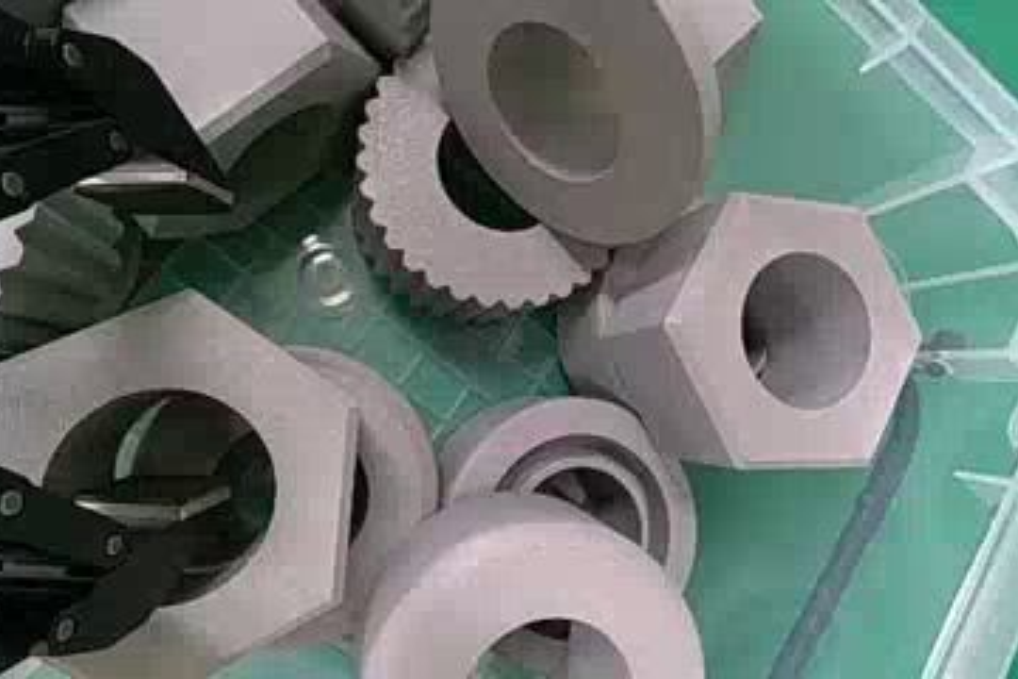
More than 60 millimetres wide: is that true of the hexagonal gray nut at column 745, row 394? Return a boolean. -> true
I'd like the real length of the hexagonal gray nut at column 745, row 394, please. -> 127 millimetres
